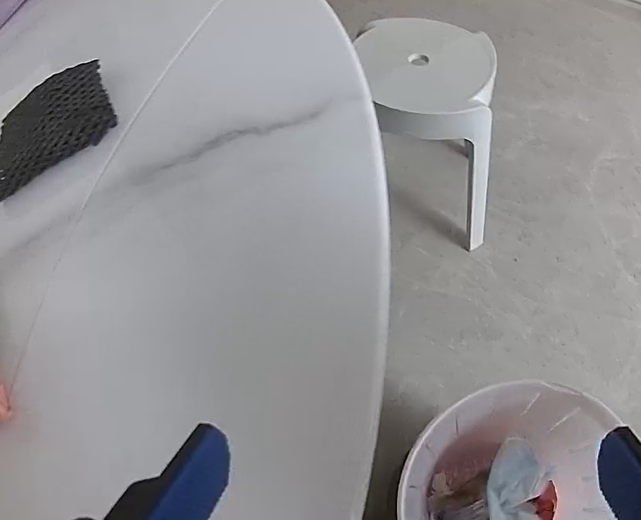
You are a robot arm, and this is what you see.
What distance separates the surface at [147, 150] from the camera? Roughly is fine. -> About 33 cm
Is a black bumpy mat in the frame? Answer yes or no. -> Yes
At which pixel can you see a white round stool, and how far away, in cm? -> [430, 74], 75 cm
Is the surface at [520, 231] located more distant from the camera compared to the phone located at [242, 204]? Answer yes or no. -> Not visible
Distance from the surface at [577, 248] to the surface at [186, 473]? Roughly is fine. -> About 111 cm
